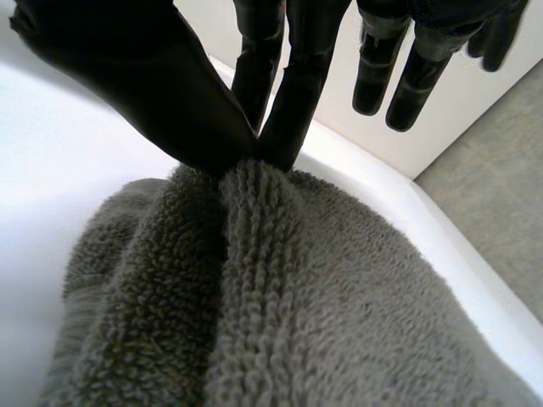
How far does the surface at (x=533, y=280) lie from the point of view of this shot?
Around 576 millimetres.
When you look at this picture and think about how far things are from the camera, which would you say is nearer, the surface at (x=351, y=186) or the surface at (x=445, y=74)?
The surface at (x=351, y=186), I think.
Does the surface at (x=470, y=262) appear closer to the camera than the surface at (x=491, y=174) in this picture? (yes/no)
yes
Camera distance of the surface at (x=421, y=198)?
708 millimetres or so.
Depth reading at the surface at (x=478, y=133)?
The camera is 748 millimetres from the surface at (x=478, y=133).
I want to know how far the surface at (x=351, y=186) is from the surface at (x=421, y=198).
Best guess: 324 millimetres.
